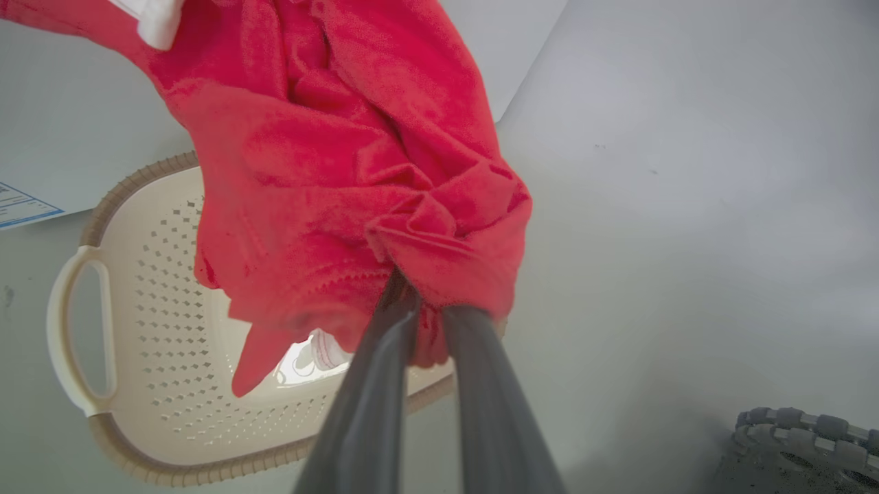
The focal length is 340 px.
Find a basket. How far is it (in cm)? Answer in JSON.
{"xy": [165, 274], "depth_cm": 27.8}
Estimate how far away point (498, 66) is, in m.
0.36
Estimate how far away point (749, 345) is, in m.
0.46
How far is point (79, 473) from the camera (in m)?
0.32
